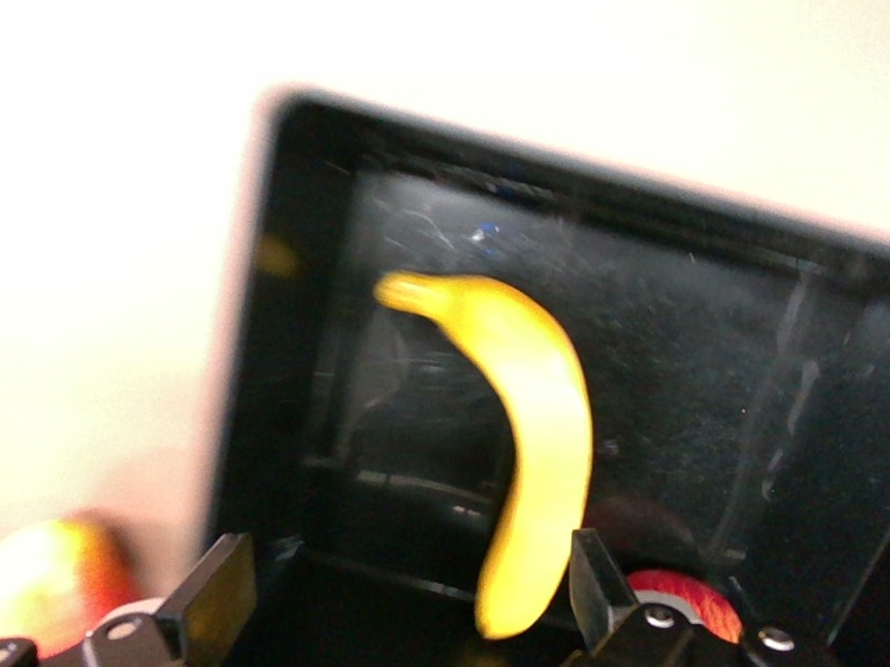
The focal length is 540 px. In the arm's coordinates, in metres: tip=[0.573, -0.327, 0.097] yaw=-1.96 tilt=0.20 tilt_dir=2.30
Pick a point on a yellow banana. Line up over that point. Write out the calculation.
Yellow banana: at (536, 445)
Spot straight below the gripper: (447, 404)
Offset right in the image: about 0.041 m
Offset up in the image: about -0.003 m
Image right, in the arm's axes = (cos(yaw), sin(yaw)) = (cos(-1.96), sin(-1.96)) = (-0.379, -0.925)
Image up, in the arm's axes = (-sin(yaw), cos(yaw)) = (0.925, -0.379)
Move = offset right * image right + offset up * image up = 0.041 * (-0.379, -0.925) + (-0.003) * (0.925, -0.379) = (-0.018, -0.037) m
Target = tip + move = (0.573, -0.327) + (-0.018, -0.037) = (0.555, -0.364) m
Distance to move = sqrt((-0.018)^2 + (-0.037)^2) = 0.041 m
Lined up before the move (within 0.02 m)? 0.041 >= 0.02, so no
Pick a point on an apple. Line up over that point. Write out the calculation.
Apple: at (712, 609)
Spot straight below the gripper: (447, 404)
Offset right in the image: about 0.125 m
Offset up in the image: about -0.085 m
Image right, in the arm's axes = (cos(yaw), sin(yaw)) = (cos(-1.96), sin(-1.96)) = (-0.379, -0.925)
Image up, in the arm's axes = (-sin(yaw), cos(yaw)) = (0.925, -0.379)
Move = offset right * image right + offset up * image up = 0.125 * (-0.379, -0.925) + (-0.085) * (0.925, -0.379) = (-0.126, -0.083) m
Target = tip + move = (0.573, -0.327) + (-0.126, -0.083) = (0.447, -0.410) m
Distance to move = sqrt((-0.126)^2 + (-0.083)^2) = 0.151 m
Lined up before the move (within 0.02 m)? 0.151 >= 0.02, so no
